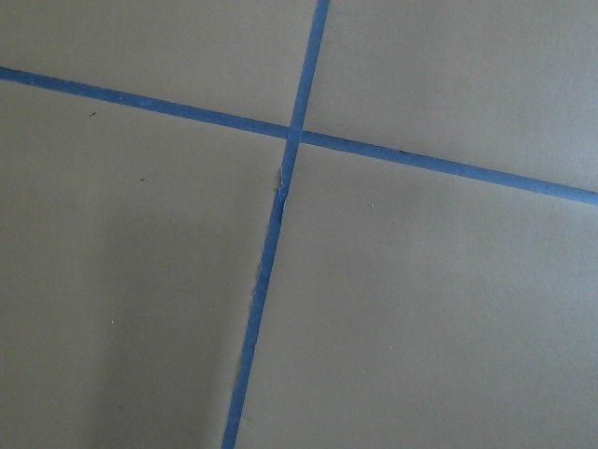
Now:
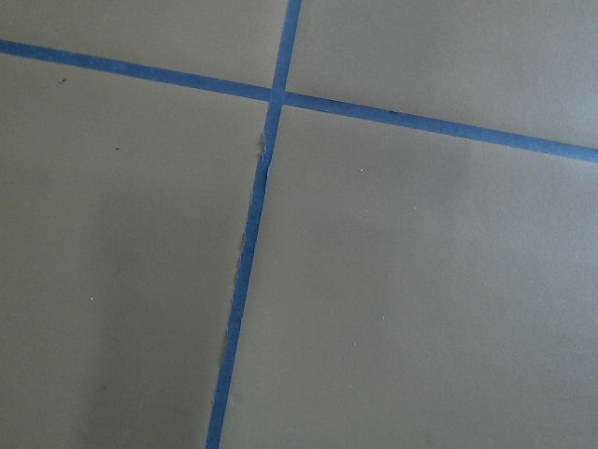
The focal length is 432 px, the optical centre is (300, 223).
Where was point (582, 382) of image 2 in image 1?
[579, 413]
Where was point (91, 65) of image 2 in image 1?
[120, 100]
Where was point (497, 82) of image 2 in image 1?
[501, 127]
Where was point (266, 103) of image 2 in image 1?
[284, 140]
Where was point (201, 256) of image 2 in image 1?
[218, 284]
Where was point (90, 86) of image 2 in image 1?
[118, 120]
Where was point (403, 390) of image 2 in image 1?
[408, 418]
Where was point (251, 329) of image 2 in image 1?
[264, 355]
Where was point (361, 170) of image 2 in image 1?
[372, 206]
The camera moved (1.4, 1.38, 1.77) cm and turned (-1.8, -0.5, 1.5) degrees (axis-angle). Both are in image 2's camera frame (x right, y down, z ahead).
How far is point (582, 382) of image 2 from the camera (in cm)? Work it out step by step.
Match in image 1: (579, 413)
Lens distortion: small
With the camera's turn undone = (579, 413) rotated by (1.8, 0.5, -1.5) degrees = (585, 391)
Shift in y = 391 - 382 = 9 px, too small to triangulate
Estimated depth ≈ 33.6 cm
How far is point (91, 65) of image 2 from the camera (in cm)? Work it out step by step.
Match in image 1: (120, 100)
Lens distortion: small
With the camera's turn undone = (120, 100) rotated by (1.8, 0.5, -1.5) degrees = (119, 90)
Shift in x = 119 - 91 = 28 px
Pixels from centre = 119 - 300 = -181 px
Depth = (focal length * move right - pixels from centre * move ahead) / shift = (432 * 1.4 - (-181) * 1.77) / 28 = (604.8 - (-320.37)) / 28 = 925.17 / 28 = 33.0 cm
